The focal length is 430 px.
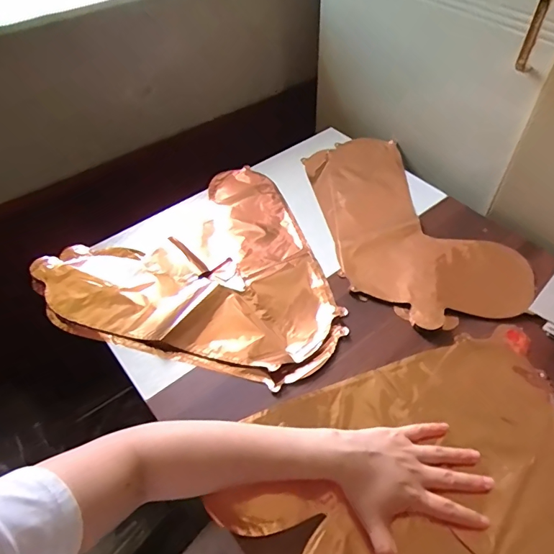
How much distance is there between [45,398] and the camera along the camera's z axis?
1007 mm

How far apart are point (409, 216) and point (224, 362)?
1.241 ft

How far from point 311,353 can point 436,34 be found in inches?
34.60

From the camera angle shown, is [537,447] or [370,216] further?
[370,216]

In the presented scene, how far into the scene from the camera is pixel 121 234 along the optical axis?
0.677 metres

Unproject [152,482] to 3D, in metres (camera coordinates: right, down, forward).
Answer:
(-0.113, 0.188, 0.394)

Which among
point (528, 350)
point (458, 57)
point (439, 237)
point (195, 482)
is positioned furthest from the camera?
point (458, 57)

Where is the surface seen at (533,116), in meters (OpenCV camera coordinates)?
(0.393, -0.246, 0.661)

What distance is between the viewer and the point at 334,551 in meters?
0.405

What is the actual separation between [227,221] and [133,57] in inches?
15.18

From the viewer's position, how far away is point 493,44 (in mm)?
1019

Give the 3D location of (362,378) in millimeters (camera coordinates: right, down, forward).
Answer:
(103, 121, 514)

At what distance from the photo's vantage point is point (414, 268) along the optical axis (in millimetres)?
613

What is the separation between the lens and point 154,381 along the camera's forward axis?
0.520m

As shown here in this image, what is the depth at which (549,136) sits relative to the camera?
2.236 ft

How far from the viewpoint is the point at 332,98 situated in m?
1.038

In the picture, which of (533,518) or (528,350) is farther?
(528,350)

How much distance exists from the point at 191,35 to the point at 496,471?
2.919ft

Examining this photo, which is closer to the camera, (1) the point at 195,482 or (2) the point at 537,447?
(1) the point at 195,482

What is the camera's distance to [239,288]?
0.607 metres

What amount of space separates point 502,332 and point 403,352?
0.136 metres

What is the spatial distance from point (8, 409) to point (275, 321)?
0.786 meters

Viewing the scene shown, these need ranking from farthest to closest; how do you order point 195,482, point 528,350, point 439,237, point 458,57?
1. point 458,57
2. point 439,237
3. point 528,350
4. point 195,482
